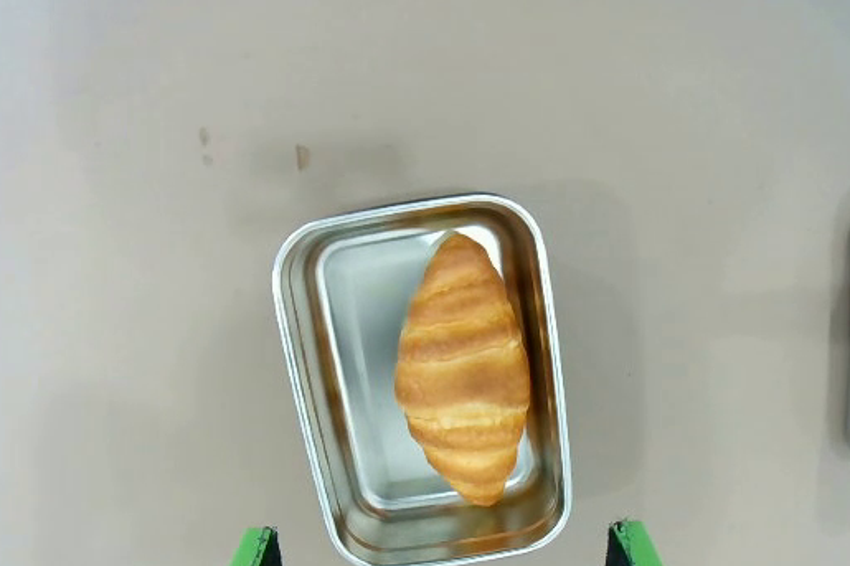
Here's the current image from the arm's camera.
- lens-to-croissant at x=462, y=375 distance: 28.8 centimeters
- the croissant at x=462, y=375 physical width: 6.5 centimeters
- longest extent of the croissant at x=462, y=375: 13.8 centimeters
